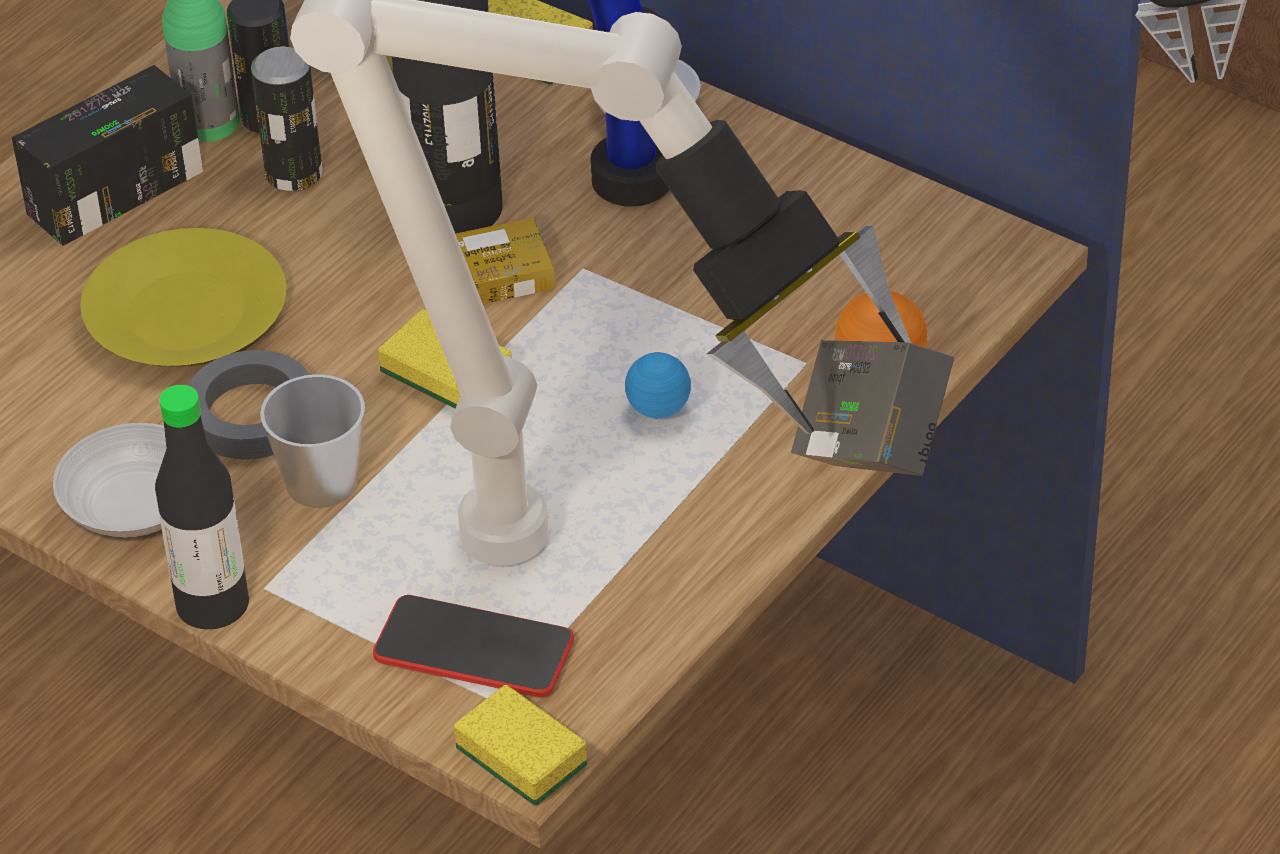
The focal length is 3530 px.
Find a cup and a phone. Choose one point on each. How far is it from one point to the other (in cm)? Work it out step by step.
Cup: pixel (316, 437), depth ≈ 299.1 cm
Phone: pixel (473, 645), depth ≈ 283.4 cm
Gap in the image plane ≈ 21.8 cm
Depth gap = 299.1 - 283.4 = 15.7 cm
Distance = √(gap in the image plane² + depth gap²) = √(21.8² + 15.7²) = 26.9 cm
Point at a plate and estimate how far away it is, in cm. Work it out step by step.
Position in the image: (183, 296)
Opposite edges: (81, 311), (285, 282)
Size in pixels = √((285 - 81)² + (311 - 282)²) = 206 px
Actual size ≈ 18.2 cm
Distance from the camera = focal length × actual size / size in pixels = 3530 × 18.2 / 206 = 311.9 cm
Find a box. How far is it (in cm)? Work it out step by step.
Position in the image: (108, 154)
Opposite edges: (24, 198), (193, 111)
Size in pixels = √((193 - 24)² + (198 - 111)²) = 190 px
Actual size ≈ 17.2 cm
Distance from the camera = focal length × actual size / size in pixels = 3530 × 17.2 / 190 = 319.6 cm
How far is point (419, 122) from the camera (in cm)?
311.8
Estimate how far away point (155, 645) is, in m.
3.683
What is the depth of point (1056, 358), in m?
3.331
